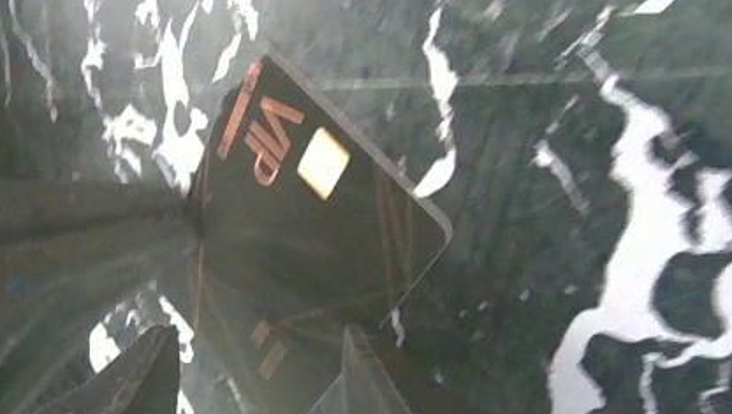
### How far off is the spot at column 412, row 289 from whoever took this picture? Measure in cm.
about 14 centimetres

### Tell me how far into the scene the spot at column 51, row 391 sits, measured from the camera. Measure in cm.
about 25 centimetres

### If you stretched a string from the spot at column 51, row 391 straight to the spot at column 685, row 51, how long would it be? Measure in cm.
about 23 centimetres

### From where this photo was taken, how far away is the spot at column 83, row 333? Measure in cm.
about 17 centimetres

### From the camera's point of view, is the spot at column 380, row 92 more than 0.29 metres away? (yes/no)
no

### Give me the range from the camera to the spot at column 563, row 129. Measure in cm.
about 11 centimetres

